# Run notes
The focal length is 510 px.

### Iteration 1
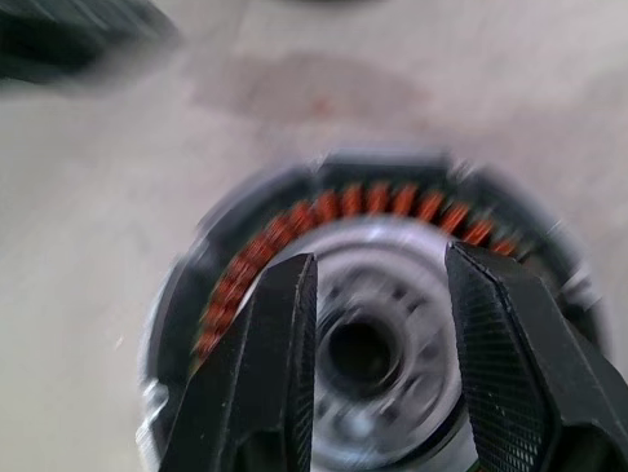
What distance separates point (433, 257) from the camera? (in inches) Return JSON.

{"answer_in": 4.4}

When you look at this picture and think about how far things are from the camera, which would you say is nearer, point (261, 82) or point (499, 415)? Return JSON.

{"answer": "point (499, 415)"}

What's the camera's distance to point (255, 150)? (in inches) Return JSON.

{"answer_in": 6.7}


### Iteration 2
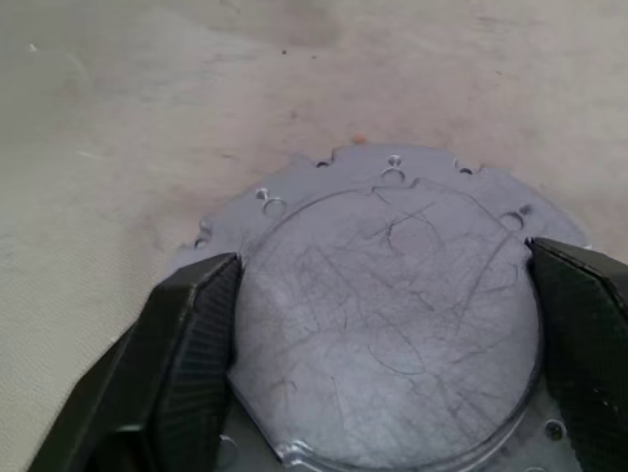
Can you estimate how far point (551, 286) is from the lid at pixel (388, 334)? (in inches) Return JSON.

{"answer_in": 1.2}


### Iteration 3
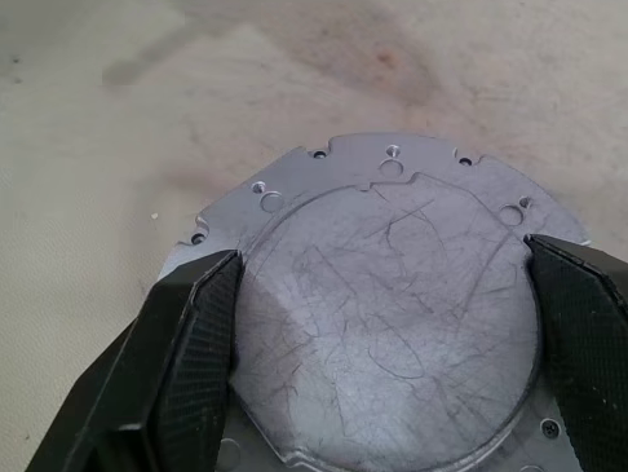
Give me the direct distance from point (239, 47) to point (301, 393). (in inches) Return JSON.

{"answer_in": 4.9}

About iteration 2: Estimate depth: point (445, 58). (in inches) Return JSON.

{"answer_in": 5.9}

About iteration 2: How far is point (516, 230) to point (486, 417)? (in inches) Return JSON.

{"answer_in": 1.5}

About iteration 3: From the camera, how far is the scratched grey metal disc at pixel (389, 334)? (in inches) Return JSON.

{"answer_in": 3.6}

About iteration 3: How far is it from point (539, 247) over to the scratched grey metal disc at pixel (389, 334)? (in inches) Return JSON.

{"answer_in": 1.3}

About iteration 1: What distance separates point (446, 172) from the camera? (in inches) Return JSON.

{"answer_in": 4.7}

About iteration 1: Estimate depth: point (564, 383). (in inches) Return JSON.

{"answer_in": 2.3}

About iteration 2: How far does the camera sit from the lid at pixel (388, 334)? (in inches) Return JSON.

{"answer_in": 3.5}

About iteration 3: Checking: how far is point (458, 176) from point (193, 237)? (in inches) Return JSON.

{"answer_in": 2.3}

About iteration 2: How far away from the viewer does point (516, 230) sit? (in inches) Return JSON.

{"answer_in": 3.9}

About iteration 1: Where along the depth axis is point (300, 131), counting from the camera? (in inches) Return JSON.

{"answer_in": 6.8}

